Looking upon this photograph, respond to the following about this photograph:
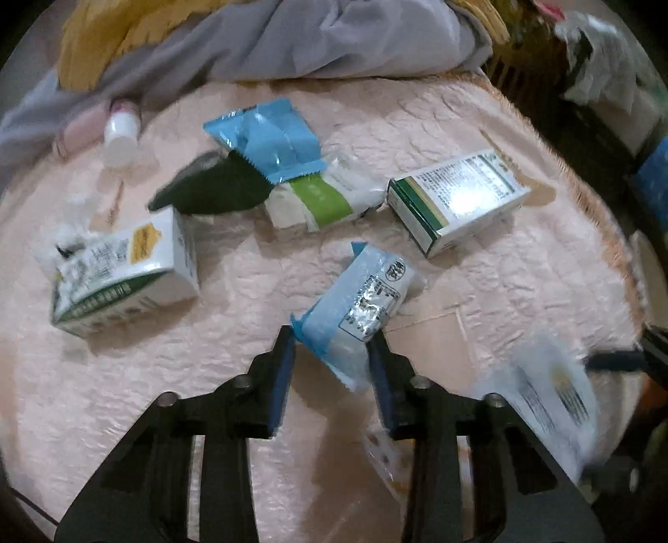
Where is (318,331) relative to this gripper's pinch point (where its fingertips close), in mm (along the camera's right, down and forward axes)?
(-5, -10, -25)

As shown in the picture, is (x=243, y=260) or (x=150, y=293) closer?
(x=150, y=293)

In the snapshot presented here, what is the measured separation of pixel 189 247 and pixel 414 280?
0.134 metres

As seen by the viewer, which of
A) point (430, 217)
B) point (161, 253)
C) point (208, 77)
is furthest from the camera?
point (208, 77)

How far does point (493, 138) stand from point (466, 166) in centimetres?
11.2

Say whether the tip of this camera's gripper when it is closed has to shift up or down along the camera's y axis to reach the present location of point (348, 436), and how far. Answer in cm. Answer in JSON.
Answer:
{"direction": "down", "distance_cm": 4.4}

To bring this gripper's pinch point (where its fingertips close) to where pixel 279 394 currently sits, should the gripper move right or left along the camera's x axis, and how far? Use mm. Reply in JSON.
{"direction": "left", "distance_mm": 17}

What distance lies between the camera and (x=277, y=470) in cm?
9.7

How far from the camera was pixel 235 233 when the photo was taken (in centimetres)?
16.2

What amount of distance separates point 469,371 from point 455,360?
10 millimetres

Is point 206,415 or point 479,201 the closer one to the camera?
point 206,415

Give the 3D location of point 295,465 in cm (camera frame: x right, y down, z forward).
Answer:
(-1.7, 9.4, 9.9)

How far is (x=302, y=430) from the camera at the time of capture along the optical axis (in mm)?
108

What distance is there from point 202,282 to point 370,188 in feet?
0.400

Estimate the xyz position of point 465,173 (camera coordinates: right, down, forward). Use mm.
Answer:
(91, -66, 147)

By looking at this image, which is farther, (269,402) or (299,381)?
(299,381)

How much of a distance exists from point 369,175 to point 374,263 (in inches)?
2.99

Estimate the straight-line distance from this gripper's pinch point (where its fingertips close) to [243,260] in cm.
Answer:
7.2

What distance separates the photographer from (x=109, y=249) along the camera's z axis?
114mm

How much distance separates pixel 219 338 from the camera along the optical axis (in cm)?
13.0

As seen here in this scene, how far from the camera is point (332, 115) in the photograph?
8.71 inches

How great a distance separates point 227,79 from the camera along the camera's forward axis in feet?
0.731

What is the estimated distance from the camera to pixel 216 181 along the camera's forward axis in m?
0.125

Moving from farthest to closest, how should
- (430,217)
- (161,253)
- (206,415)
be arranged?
(430,217)
(161,253)
(206,415)

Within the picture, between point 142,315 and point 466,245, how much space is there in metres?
0.219

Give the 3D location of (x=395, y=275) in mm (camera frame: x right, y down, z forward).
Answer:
(32, 1, 123)

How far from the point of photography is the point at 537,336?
0.120m
